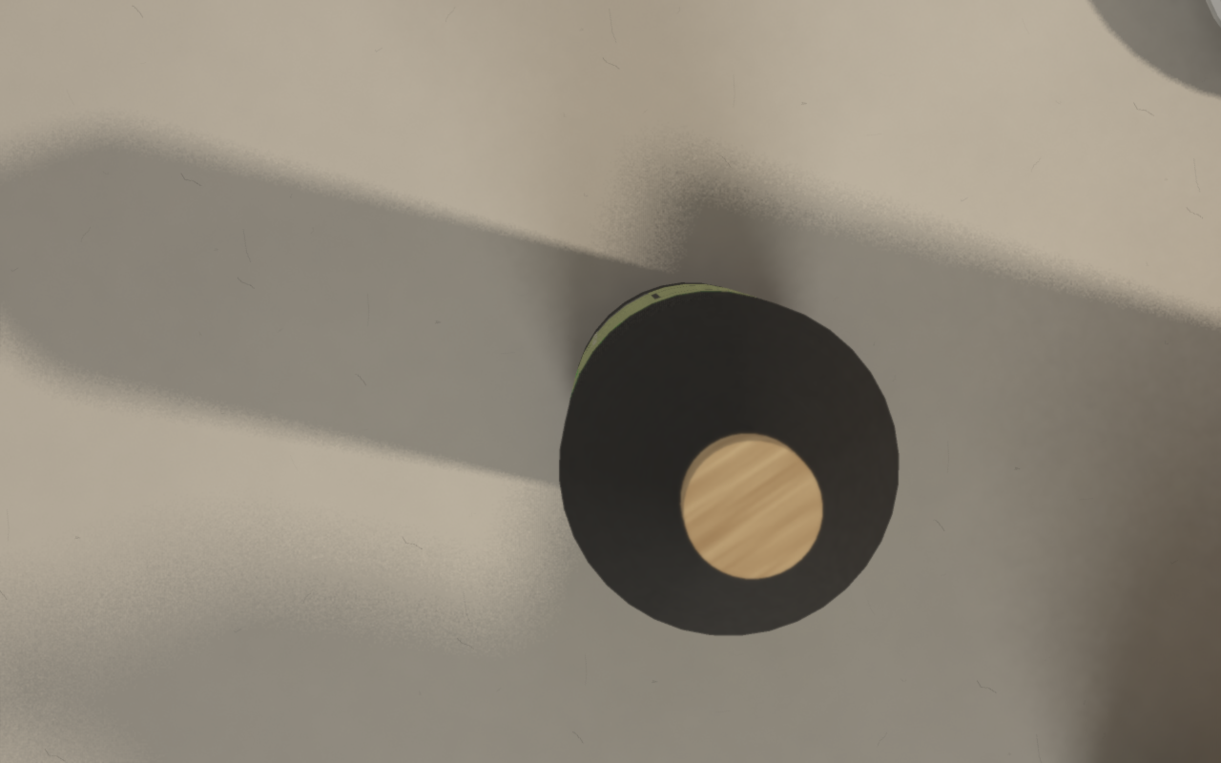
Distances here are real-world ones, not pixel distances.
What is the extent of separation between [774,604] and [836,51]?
0.997 ft

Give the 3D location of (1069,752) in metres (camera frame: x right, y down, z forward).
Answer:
(0.178, 0.144, 0.723)

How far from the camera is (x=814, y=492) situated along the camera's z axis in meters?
0.402

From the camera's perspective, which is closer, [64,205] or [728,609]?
[728,609]

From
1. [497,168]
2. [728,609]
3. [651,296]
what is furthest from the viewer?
[497,168]

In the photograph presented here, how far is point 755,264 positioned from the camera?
70.9cm

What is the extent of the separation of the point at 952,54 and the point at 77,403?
0.358 meters

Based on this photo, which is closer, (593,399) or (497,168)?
(593,399)

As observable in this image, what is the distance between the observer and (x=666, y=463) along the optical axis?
433mm

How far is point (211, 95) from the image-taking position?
70.4cm

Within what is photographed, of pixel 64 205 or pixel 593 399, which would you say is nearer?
pixel 593 399

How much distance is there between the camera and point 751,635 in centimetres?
71.9

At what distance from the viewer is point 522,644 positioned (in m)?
0.719

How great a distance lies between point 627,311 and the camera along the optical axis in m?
0.601

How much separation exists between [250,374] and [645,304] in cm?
20.4

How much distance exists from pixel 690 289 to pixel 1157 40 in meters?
0.236

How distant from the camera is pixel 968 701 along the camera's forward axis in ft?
2.365

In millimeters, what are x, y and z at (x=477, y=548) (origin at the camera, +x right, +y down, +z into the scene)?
(-51, 64, 716)

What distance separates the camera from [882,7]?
2.304ft

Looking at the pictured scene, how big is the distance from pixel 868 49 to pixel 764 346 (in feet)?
0.913

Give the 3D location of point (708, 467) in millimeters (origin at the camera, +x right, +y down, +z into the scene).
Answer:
(21, 19, 402)

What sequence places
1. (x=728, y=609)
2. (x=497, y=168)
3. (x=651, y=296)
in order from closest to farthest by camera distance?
(x=728, y=609) < (x=651, y=296) < (x=497, y=168)

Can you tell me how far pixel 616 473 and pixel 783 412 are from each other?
4.5 centimetres
